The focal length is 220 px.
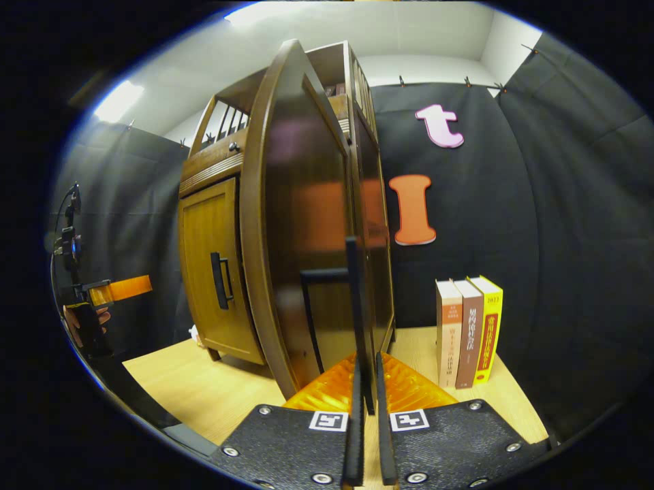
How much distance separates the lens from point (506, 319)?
0.608m

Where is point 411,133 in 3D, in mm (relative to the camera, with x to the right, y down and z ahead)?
(335, -549, 763)

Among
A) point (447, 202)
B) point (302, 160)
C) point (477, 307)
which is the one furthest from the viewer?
point (447, 202)

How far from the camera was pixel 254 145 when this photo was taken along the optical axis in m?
0.091

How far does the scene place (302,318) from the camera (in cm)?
12.1

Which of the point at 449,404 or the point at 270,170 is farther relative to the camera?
the point at 270,170

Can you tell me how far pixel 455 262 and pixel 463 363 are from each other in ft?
1.617

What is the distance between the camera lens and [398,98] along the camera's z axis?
2.610ft

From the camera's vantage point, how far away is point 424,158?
0.743 meters

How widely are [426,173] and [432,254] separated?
14.22 inches

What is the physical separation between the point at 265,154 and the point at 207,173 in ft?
1.661

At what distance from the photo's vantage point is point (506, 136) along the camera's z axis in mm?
591

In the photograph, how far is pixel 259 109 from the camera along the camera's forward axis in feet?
0.299

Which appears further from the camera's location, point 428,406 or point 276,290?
point 276,290

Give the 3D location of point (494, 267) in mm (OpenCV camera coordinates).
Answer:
(627, 94, 640)

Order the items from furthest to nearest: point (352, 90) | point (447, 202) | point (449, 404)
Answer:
point (447, 202) → point (352, 90) → point (449, 404)

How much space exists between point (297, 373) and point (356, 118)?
1.529 ft

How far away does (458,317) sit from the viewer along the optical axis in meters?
0.313

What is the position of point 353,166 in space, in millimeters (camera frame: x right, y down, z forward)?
(40, -150, 343)

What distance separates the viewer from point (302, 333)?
0.382 feet

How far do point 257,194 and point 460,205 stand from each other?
0.812m

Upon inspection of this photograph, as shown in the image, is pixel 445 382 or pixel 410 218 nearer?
pixel 445 382

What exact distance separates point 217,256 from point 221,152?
295mm
